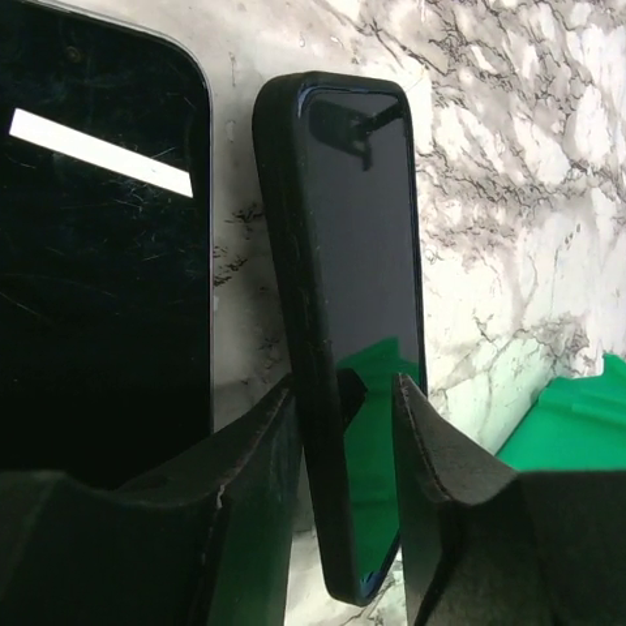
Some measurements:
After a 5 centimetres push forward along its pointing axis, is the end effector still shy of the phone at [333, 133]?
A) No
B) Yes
A) No
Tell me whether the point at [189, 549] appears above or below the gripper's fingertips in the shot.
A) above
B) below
B) below
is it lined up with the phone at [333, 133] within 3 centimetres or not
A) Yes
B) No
B) No
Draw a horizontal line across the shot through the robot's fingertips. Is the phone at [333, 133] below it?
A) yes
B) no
B) no
